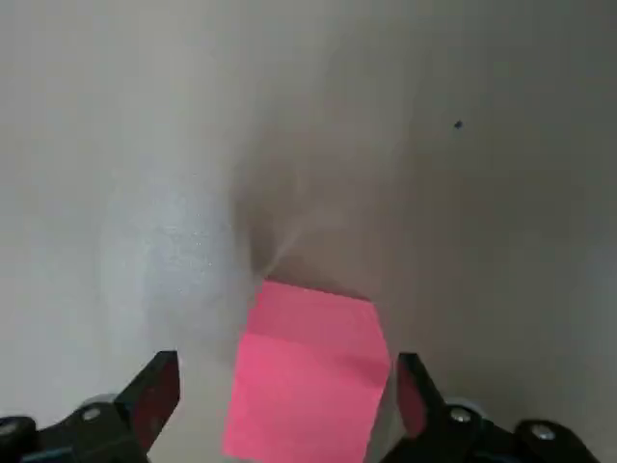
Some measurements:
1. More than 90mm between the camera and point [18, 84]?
yep
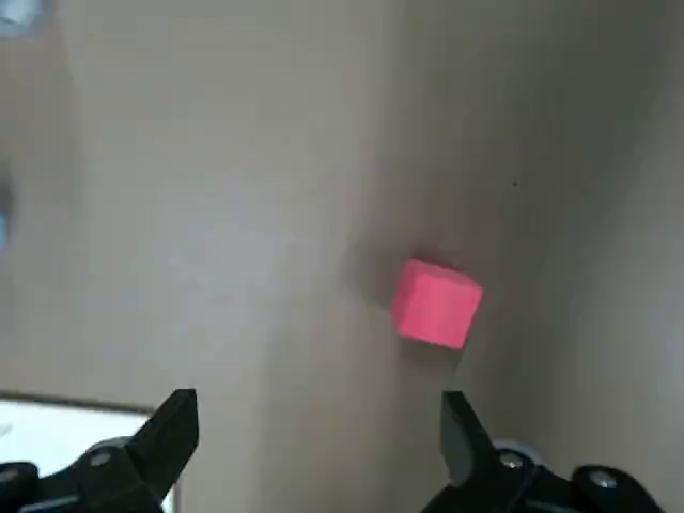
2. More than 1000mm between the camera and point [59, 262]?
nope
